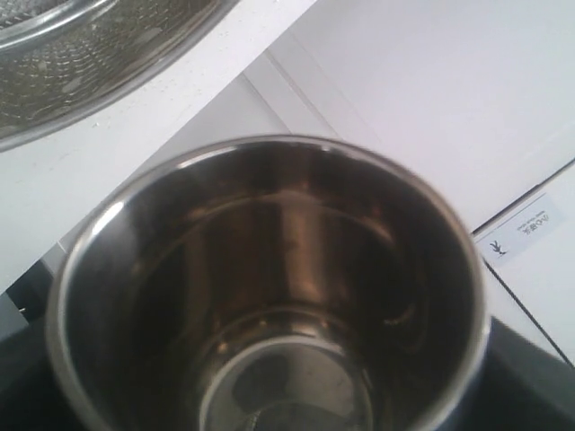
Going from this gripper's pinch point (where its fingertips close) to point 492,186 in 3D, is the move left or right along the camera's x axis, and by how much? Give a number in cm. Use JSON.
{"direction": "right", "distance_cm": 38.3}

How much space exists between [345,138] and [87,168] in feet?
1.956

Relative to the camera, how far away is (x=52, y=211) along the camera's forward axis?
0.395 m

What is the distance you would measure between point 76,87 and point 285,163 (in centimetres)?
12.7

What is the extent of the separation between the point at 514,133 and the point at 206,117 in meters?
0.608

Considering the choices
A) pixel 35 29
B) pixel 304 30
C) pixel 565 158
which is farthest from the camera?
pixel 304 30

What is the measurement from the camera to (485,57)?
2.708ft

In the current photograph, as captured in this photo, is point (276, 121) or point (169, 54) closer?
point (169, 54)

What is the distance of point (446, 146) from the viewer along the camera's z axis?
2.768 feet

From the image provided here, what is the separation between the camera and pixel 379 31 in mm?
873

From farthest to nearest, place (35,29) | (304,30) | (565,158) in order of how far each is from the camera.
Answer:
(304,30)
(565,158)
(35,29)

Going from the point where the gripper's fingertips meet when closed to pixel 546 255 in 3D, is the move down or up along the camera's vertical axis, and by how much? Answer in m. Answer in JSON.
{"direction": "down", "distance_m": 0.074}

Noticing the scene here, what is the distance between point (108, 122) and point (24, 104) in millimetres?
167

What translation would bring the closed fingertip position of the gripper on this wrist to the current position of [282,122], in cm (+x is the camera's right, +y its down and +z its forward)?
(-0.7, -18.7, 80.0)

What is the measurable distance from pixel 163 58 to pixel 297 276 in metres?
0.128

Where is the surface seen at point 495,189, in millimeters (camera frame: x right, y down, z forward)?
(387, -13, 826)

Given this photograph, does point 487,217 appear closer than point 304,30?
Yes

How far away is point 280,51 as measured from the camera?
3.028ft

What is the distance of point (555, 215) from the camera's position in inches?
31.80

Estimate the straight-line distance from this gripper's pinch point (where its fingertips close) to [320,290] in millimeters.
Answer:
12

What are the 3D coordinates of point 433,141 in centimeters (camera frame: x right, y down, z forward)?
(28.1, -10.6, 84.9)

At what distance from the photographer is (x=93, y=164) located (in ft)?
1.232

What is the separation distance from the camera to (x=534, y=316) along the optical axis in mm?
817

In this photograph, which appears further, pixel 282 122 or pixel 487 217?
pixel 282 122

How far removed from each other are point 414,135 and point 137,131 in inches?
23.95

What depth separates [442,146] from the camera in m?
0.845

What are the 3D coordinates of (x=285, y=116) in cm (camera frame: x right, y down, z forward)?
(-0.2, -16.8, 92.0)
